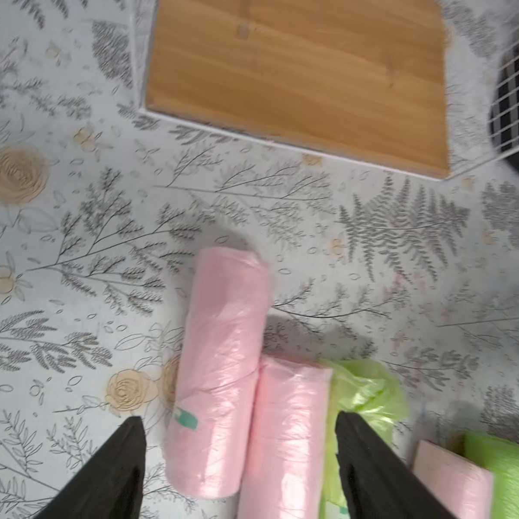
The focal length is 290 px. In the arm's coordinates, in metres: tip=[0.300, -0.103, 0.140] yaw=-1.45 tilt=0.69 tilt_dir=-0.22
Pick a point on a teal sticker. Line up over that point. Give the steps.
Teal sticker: at (185, 417)
Where the gripper would land: (200, 375)
Gap right in the image ≈ -0.008 m
Gap up in the image ≈ -0.023 m
Image right, in the arm's axes = (cos(yaw), sin(yaw)) = (cos(-1.45), sin(-1.45)) = (0.121, -0.993)
Image up, in the arm's axes = (-sin(yaw), cos(yaw)) = (0.993, 0.121)
Move = gap right × image right + gap up × image up = -0.008 × (0.121, -0.993) + (-0.023) × (0.993, 0.121) = (-0.024, 0.005) m
Goal = tip + move = (0.300, -0.103) + (-0.024, 0.005) = (0.276, -0.098) m
Distance to move = √((-0.024)² + 0.005²) = 0.025 m
Lined up to begin with (within 0.02 m)? 0.025 ≥ 0.02, so no
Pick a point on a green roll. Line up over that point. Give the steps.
Green roll: at (502, 456)
Where the gripper would land: (200, 375)
Gap right in the image ≈ 0.241 m
Gap up in the image ≈ -0.071 m
Image right, in the arm's axes = (cos(yaw), sin(yaw)) = (cos(-1.45), sin(-1.45)) = (0.121, -0.993)
Image up, in the arm's axes = (-sin(yaw), cos(yaw)) = (0.993, 0.121)
Move = gap right × image right + gap up × image up = 0.241 × (0.121, -0.993) + (-0.071) × (0.993, 0.121) = (-0.041, -0.248) m
Goal = tip + move = (0.300, -0.103) + (-0.041, -0.248) = (0.259, -0.351) m
Distance to move = √((-0.041)² + (-0.248)²) = 0.251 m
Lined up to begin with (within 0.02 m)? 0.251 ≥ 0.02, so no
